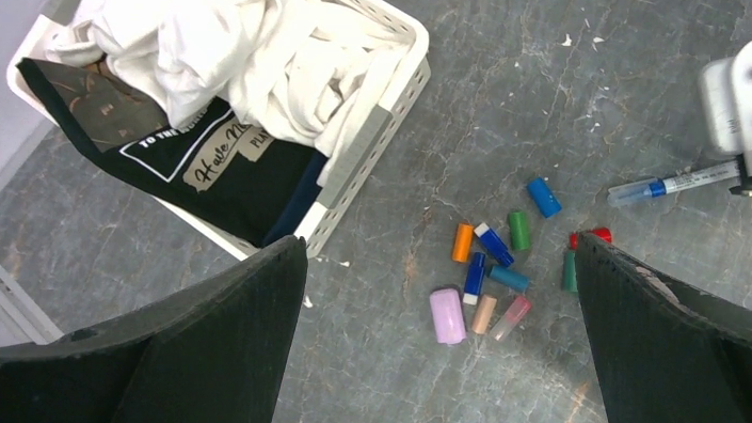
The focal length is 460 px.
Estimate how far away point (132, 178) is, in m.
0.326
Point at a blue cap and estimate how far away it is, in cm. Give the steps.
Position in the image: (539, 190)
Endpoints: (532, 180), (554, 213)
Span in pixels = sqrt((554 - 532)**2 + (213 - 180)**2) = 40 px
Real span ~ 3.1 cm
Depth = focal length * real span / span in pixels = 460 * 3.1 / 40 = 35.6 cm
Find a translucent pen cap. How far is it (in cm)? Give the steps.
Position in the image: (521, 307)
Endpoints: (495, 339), (525, 299)
Span in pixels = sqrt((525 - 495)**2 + (339 - 299)**2) = 50 px
Real span ~ 4.0 cm
Depth = focal length * real span / span in pixels = 460 * 4.0 / 50 = 36.8 cm
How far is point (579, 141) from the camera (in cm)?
37.9
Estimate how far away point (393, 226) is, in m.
0.395
